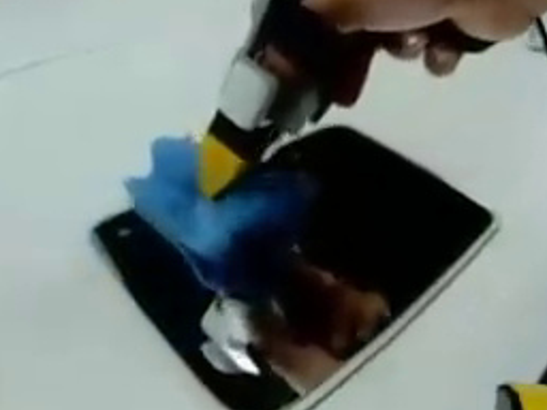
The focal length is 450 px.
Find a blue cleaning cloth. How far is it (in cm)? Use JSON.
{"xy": [233, 238], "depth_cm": 25.0}
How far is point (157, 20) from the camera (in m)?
0.668
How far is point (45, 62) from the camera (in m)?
0.527
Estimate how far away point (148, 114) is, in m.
0.407
